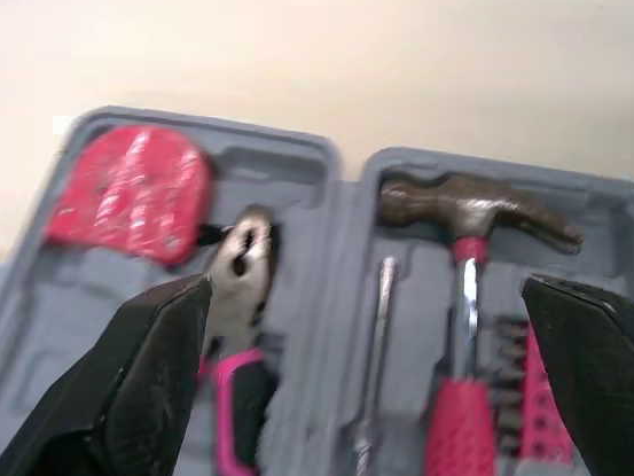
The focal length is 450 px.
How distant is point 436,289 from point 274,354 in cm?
6.4

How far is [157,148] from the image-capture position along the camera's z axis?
18.8 centimetres

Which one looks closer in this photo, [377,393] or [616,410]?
[616,410]

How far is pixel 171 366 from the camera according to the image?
0.074 metres

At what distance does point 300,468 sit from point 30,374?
0.352 ft

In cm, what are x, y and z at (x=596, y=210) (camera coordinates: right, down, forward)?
(11.4, -1.1, 18.1)

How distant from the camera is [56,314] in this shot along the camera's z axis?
0.579 ft

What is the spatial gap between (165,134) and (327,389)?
0.400 ft

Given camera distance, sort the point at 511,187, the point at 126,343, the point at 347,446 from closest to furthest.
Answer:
the point at 126,343 → the point at 347,446 → the point at 511,187

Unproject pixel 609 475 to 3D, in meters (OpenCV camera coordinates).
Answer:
(0.046, 0.037, 0.069)

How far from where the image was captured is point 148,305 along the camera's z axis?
0.074 metres

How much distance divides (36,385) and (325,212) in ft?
0.411

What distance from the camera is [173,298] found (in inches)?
3.13

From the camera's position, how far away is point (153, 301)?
0.252 ft

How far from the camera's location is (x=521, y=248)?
0.178 m

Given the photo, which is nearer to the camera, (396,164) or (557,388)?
(557,388)

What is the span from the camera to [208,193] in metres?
0.189

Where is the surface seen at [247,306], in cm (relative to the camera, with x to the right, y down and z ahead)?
(-2.6, 2.6, 16.8)

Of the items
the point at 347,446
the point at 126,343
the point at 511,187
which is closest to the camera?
the point at 126,343

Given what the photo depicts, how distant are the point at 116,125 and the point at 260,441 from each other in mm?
144

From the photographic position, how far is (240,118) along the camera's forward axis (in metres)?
0.215

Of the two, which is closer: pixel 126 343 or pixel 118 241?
pixel 126 343

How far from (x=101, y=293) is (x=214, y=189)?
0.200 feet
